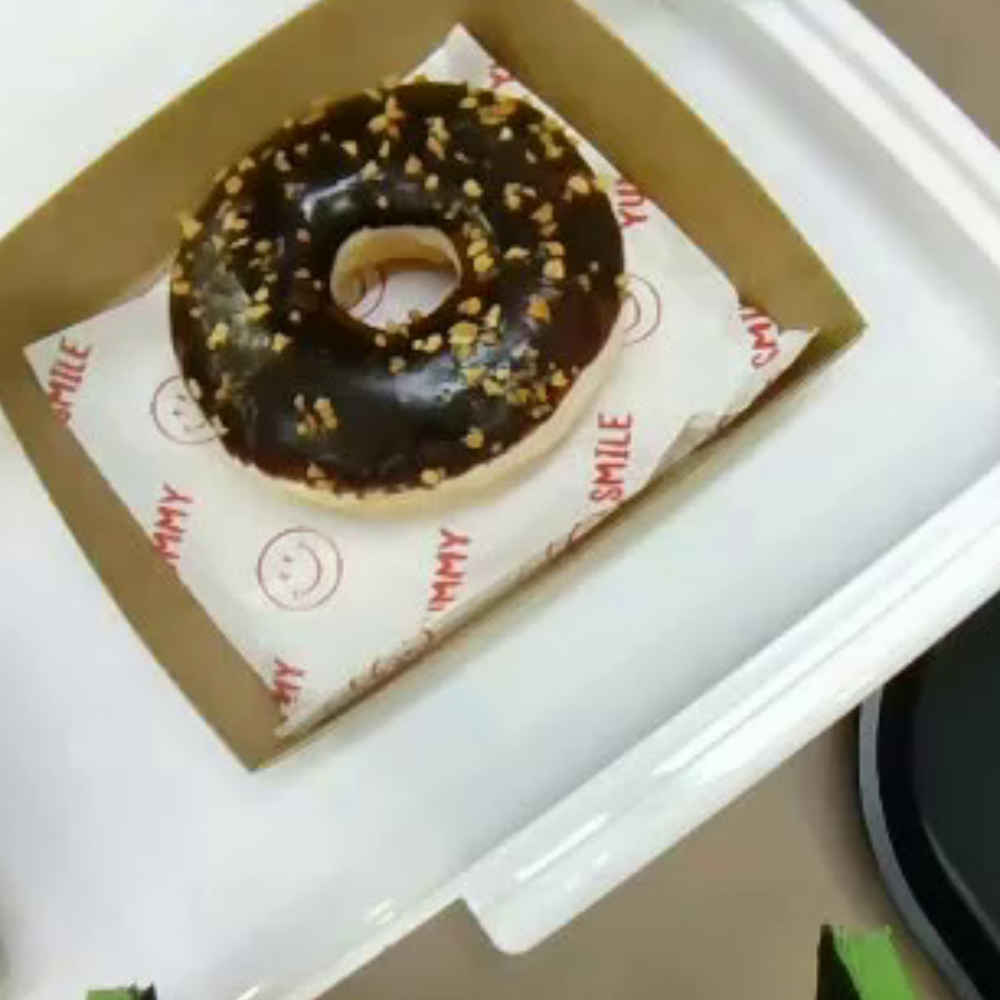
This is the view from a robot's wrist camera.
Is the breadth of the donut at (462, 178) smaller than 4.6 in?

yep

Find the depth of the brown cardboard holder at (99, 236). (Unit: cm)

24.9

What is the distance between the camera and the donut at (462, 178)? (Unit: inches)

8.6

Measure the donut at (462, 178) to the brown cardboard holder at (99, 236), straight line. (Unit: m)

0.085

